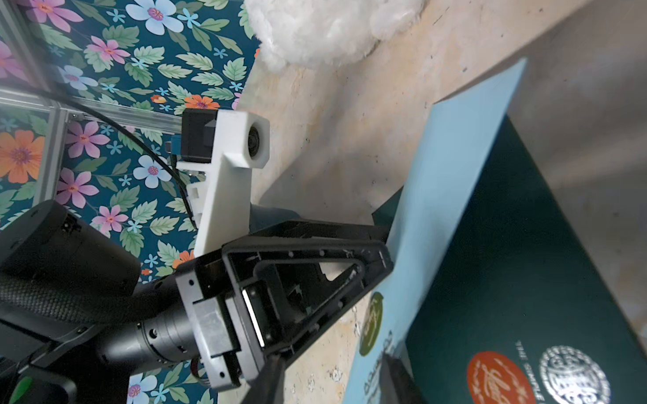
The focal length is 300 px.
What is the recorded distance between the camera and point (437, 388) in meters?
0.159

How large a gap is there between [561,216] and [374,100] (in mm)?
148

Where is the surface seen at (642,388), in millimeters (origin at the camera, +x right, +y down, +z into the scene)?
(102, 56, 94)

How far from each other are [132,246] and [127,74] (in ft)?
1.249

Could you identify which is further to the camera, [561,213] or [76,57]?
[76,57]

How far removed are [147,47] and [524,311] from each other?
725 mm

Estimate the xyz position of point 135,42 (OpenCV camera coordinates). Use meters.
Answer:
(-0.369, -0.291, 0.583)

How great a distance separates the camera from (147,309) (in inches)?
6.26

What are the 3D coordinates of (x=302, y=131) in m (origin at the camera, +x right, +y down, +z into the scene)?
(-0.024, -0.078, 0.352)

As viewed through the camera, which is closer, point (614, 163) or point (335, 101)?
point (614, 163)

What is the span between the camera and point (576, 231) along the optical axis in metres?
0.113

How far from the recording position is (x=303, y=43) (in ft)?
0.665

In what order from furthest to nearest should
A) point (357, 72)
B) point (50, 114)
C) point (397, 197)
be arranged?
point (50, 114) > point (357, 72) > point (397, 197)

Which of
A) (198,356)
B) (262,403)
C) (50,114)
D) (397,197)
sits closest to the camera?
(262,403)

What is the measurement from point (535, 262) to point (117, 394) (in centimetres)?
22.7

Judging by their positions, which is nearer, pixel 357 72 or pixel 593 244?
pixel 593 244

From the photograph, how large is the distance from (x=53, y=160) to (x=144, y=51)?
1.114 feet

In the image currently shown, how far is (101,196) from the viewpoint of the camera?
735 millimetres

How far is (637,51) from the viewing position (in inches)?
4.04

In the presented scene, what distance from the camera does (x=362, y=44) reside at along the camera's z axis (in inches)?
8.35

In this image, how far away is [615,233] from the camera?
10.3cm

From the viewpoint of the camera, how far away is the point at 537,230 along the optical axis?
125 millimetres

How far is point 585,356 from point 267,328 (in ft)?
0.404
